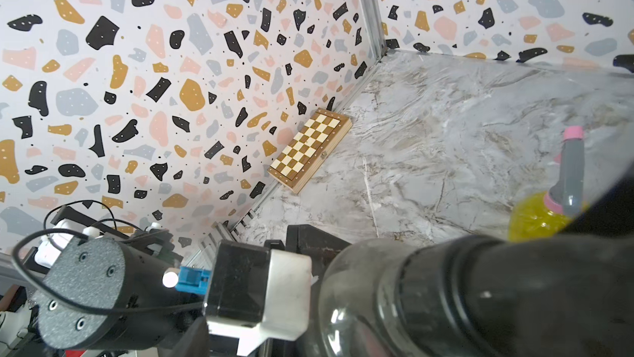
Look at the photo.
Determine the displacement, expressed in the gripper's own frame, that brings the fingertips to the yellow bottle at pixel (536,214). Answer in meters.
You'd move 0.33 m to the right, 0.09 m down and 0.22 m forward.

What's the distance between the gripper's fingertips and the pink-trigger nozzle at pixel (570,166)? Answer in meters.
About 0.37 m.

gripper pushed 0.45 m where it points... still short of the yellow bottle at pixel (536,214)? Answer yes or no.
No.

